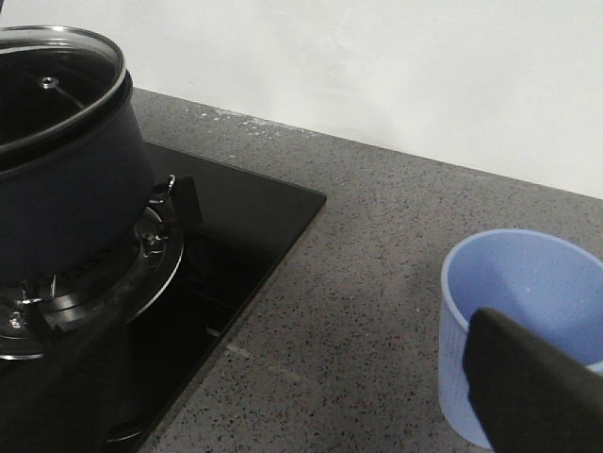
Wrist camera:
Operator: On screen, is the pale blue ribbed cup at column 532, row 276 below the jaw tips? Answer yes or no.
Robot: No.
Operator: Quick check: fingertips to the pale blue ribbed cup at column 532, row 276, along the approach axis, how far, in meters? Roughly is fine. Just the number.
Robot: 0.12
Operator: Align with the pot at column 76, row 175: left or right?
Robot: left
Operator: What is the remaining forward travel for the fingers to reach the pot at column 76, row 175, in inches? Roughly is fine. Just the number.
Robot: 6
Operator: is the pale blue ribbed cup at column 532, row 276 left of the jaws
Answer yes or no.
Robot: No.
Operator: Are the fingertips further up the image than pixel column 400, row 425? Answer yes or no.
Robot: Yes.
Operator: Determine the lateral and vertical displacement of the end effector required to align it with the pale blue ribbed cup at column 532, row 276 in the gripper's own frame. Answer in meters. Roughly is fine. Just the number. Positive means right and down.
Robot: [0.12, 0.05]
